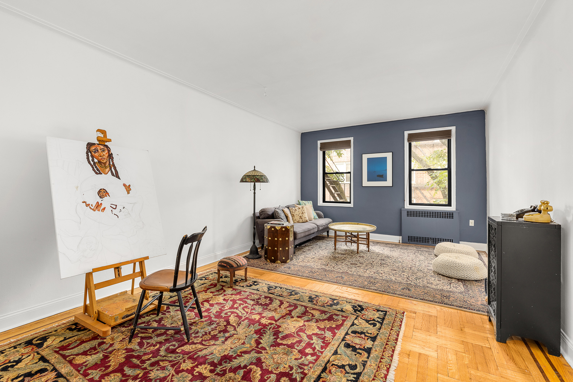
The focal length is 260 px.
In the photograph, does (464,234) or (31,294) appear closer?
(31,294)

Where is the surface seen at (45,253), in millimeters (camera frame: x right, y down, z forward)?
(-2324, 609, 2467)

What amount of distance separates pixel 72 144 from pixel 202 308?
1998mm

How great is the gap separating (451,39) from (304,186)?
4756mm

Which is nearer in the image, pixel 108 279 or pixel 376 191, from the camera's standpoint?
pixel 108 279

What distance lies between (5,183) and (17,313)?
1.16 m

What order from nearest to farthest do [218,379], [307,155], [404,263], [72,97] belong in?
[218,379] → [72,97] → [404,263] → [307,155]

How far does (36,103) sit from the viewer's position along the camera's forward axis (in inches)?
95.0

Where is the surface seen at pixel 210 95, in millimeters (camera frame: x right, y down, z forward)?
(-1255, -1577, 4199)

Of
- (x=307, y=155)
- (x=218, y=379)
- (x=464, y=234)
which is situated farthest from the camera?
(x=307, y=155)

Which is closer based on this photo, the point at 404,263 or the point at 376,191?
the point at 404,263

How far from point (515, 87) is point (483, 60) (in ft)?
1.62

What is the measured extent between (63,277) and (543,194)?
420cm

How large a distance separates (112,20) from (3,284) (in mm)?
2547

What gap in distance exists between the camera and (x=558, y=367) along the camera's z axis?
1766 mm

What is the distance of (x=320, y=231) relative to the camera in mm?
5840

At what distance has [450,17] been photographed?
2.30 metres

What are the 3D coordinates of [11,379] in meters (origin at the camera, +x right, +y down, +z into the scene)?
(-1.79, 1.22, 1.66)

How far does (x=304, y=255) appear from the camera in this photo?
4625 millimetres

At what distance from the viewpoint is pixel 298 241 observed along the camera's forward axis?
4.94m

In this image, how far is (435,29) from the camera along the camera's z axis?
2475mm

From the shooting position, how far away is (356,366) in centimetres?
179

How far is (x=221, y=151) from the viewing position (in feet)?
14.6
